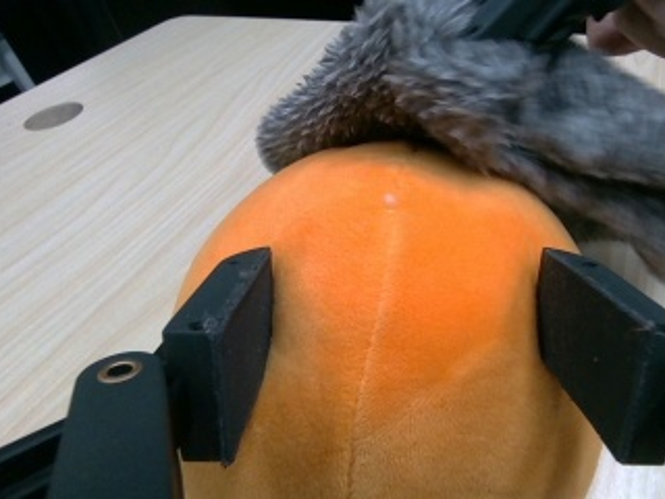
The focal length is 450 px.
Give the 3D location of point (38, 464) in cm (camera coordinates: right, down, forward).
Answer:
(-4.1, 3.0, 6.5)

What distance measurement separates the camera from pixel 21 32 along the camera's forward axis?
1.690 m

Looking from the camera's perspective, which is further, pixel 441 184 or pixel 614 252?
pixel 614 252

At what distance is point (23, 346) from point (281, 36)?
382 millimetres

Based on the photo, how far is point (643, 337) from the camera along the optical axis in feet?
0.205

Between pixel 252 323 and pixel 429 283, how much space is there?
0.032 metres

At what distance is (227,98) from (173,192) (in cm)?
12.7

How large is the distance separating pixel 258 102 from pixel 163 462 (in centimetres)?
35.6

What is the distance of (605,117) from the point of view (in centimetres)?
11.2

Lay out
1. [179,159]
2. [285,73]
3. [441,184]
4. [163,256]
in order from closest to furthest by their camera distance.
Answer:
1. [441,184]
2. [163,256]
3. [179,159]
4. [285,73]

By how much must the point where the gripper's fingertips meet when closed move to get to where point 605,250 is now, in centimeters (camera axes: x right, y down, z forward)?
(11.3, -0.7, 9.4)

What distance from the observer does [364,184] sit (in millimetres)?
93

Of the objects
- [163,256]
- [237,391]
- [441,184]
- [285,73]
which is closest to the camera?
[237,391]

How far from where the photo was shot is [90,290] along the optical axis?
24.5cm

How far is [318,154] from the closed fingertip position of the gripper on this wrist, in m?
0.041

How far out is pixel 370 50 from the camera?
11.0 cm

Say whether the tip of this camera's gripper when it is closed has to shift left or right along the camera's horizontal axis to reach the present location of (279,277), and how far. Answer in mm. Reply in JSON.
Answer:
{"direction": "left", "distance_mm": 29}

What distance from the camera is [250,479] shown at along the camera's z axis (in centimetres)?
8.4

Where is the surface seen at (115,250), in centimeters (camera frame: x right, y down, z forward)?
(-12.3, 0.1, 26.5)

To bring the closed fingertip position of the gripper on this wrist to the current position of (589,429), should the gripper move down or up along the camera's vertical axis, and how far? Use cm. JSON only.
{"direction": "down", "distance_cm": 3.1}

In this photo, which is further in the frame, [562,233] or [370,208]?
[562,233]

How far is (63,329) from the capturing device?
22.8 cm

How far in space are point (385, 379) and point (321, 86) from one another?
0.084 m

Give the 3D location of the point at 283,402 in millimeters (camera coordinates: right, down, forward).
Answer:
(-9, 28, 83)

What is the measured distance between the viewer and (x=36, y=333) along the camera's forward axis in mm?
229

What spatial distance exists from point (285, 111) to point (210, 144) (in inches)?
8.45

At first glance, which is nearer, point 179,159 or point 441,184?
point 441,184
